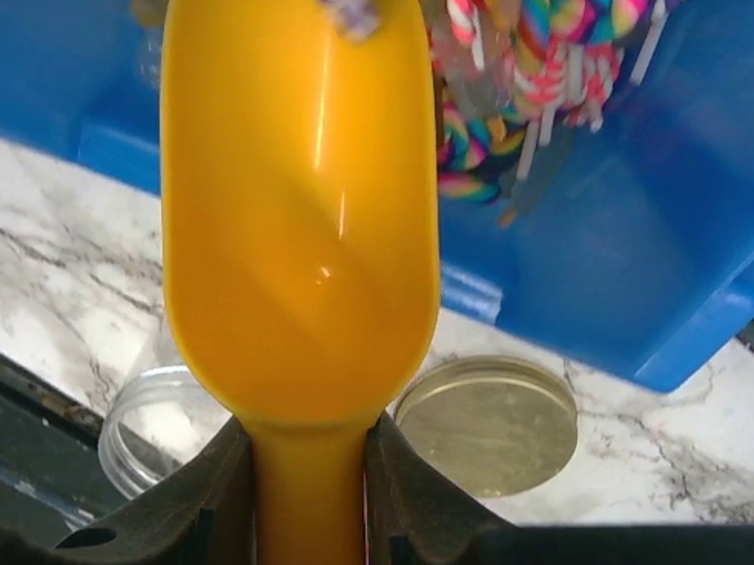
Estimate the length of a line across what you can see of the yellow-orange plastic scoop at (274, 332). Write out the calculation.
True size ~ 5.2 cm
Endpoints: (175, 335), (431, 329)
Size in the image = sqrt((431 - 175)**2 + (335 - 329)**2) = 256 px
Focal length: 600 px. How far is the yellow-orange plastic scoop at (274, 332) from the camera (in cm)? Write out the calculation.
Distance from the camera = focal length * true size / size in the image = 600 * 5.2 / 256 = 12.2 cm
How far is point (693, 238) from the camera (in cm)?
11.8
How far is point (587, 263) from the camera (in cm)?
15.4
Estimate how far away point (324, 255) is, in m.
0.127
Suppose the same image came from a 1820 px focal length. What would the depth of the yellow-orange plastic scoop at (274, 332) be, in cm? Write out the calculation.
Distance from the camera = focal length * true size / size in the image = 1820 * 5.2 / 256 = 37.0 cm
